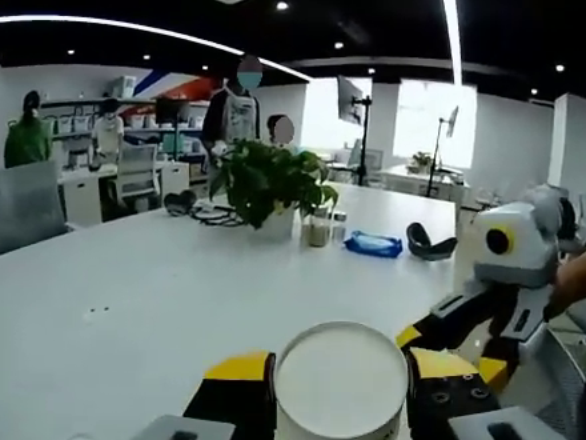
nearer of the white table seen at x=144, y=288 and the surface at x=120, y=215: The white table seen at x=144, y=288
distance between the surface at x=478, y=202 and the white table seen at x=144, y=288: 4.89 m
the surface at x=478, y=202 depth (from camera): 3.99 m
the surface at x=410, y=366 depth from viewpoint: 0.09 m
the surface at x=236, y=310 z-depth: 0.52 m
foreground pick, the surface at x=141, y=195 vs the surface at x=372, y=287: The surface at x=372, y=287
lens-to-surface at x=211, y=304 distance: 0.53 m
